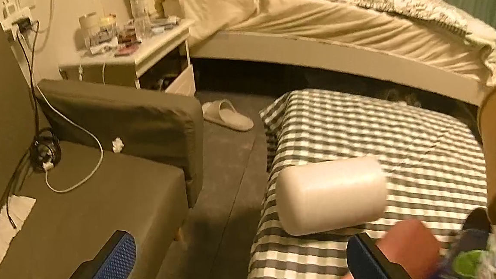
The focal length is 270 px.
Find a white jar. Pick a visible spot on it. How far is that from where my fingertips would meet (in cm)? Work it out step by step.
Where the fingertips would meet: pixel (239, 229), depth: about 13.1 cm
White jar: pixel (329, 195), depth: about 22.7 cm
Ahead = object depth - fingertip depth = 22.7 - 13.1 = 9.6 cm
Right of the fingertips: about 8.0 cm
Down from the fingertips: about -0.3 cm
Total distance = sqrt(ahead^2 + right^2 + down^2) = sqrt(9.6^2 + 8.0^2 + (-0.3)^2) = 12.5 cm
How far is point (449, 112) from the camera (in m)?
1.261
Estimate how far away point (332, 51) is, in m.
1.076
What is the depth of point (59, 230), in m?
0.485
